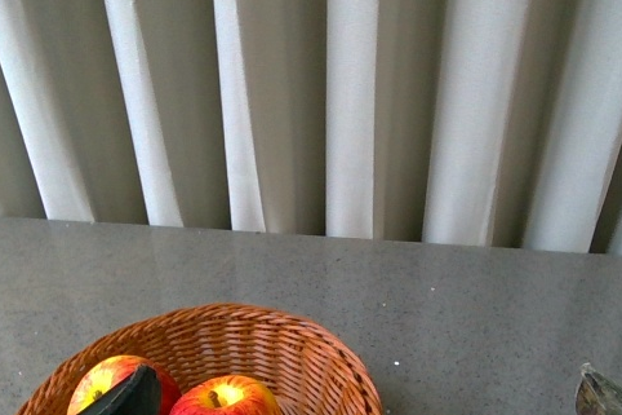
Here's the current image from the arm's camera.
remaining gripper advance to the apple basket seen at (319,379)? 227 mm
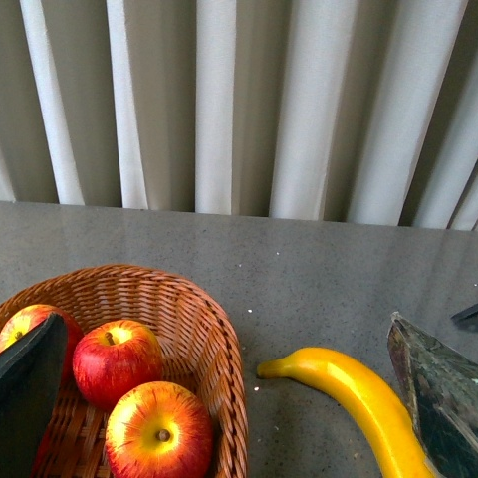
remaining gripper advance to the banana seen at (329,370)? 179 mm
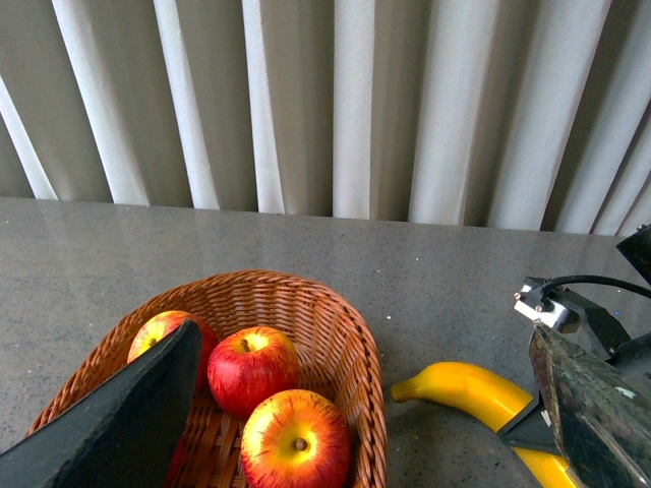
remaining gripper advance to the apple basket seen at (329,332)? 221 mm
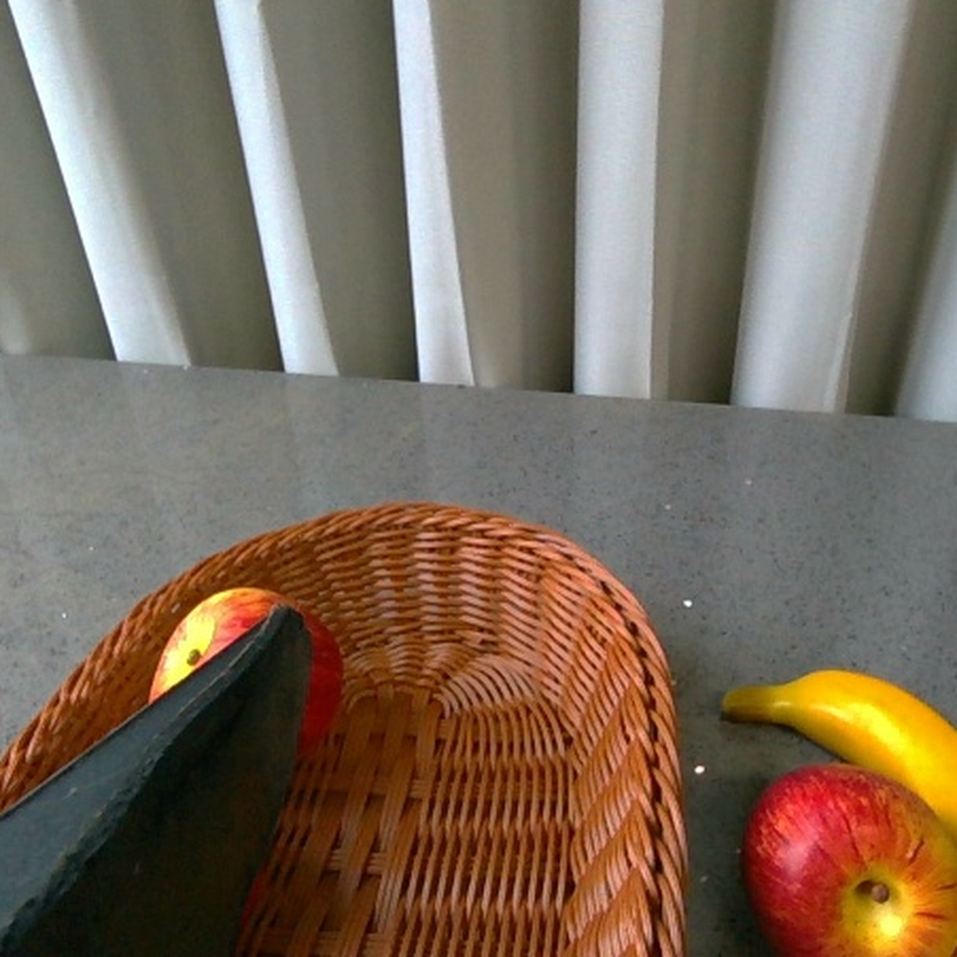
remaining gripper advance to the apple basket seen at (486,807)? 152 mm
